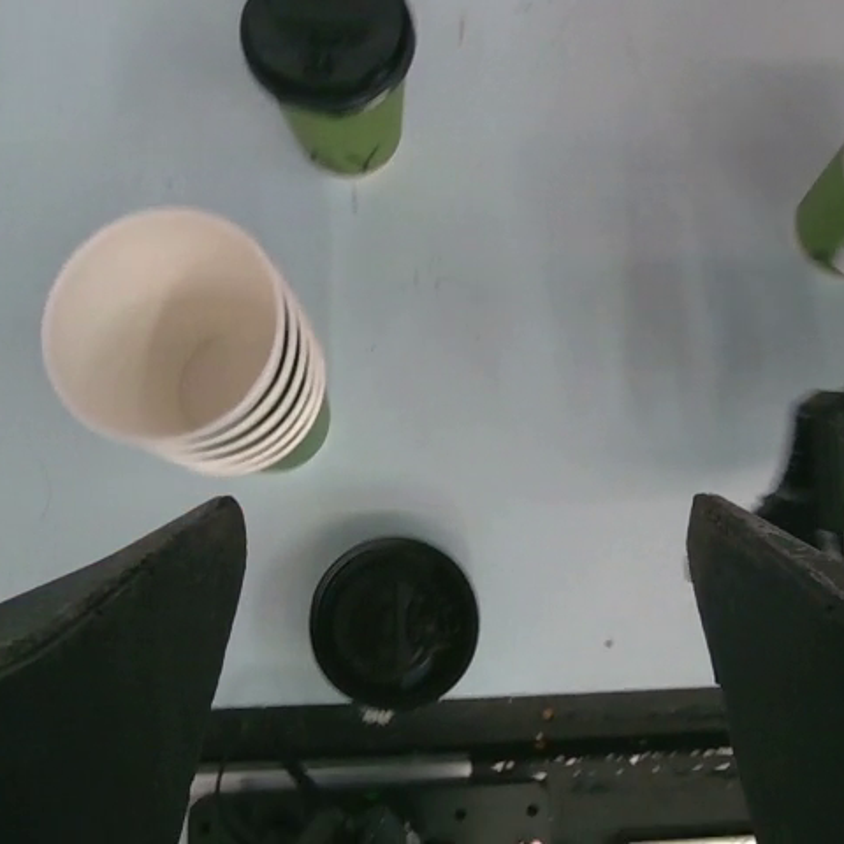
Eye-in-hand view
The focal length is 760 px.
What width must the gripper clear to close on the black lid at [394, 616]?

9.2 cm

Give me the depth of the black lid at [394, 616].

42.2 cm

